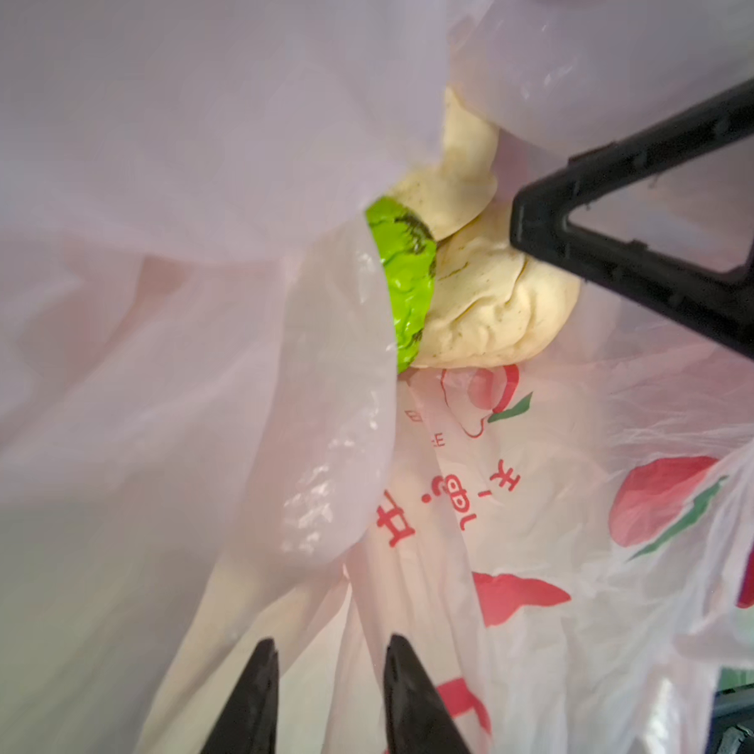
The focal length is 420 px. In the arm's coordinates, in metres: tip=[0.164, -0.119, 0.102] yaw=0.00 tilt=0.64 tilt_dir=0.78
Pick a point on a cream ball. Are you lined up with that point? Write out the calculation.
Cream ball: at (486, 306)
Spot straight below the gripper: (256, 579)
Error right in the image ≈ 0.093 m
Error up in the image ≈ 0.088 m
Image right, in the arm's axes = (cos(yaw), sin(yaw)) = (cos(0.00), sin(0.00)) = (1.000, 0.000)
Image up, in the arm's axes = (-sin(yaw), cos(yaw)) = (0.000, 1.000)
Move = error right · image right + error up · image up = 0.093 · (1.000, 0.000) + 0.088 · (0.000, 1.000) = (0.093, 0.088) m
Goal = tip + move = (0.164, -0.119) + (0.093, 0.088) = (0.257, -0.031) m
Distance to move = √(0.093² + 0.088²) = 0.128 m
Lined up (within 0.02 m)? 0.128 ≥ 0.02, so no
